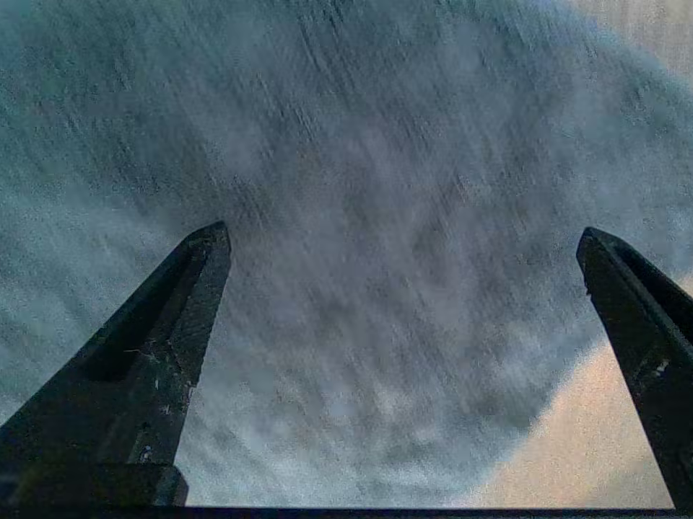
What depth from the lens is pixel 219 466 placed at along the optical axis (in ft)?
0.59

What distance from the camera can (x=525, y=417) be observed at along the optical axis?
19.1cm

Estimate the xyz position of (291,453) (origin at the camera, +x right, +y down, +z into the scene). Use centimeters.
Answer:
(-2.1, 7.4, 17.8)

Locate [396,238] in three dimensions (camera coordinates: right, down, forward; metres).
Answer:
(0.014, -0.006, 0.133)

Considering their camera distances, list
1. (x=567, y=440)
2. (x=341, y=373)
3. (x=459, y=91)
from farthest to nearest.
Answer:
(x=567, y=440)
(x=341, y=373)
(x=459, y=91)

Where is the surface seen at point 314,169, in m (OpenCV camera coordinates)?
(-0.008, -0.023, 0.121)

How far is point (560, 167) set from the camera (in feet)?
0.41

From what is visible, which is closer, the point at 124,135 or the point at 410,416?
the point at 124,135

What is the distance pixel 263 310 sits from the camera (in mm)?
142

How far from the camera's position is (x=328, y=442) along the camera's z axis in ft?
0.58

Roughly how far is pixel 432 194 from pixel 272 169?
0.04 metres

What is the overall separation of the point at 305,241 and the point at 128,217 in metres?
0.05

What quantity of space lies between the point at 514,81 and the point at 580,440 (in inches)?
7.53

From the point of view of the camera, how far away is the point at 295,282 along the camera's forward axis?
0.14m

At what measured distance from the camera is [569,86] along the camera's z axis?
0.11 m

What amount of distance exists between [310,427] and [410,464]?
5.0 centimetres

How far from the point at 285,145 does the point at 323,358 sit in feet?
0.23

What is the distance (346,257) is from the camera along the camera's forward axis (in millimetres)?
135

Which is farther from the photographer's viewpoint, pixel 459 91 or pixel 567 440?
pixel 567 440

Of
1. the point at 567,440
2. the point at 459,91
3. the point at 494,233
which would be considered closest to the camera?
the point at 459,91

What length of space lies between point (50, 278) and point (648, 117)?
0.17 metres

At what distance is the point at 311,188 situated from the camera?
0.12m
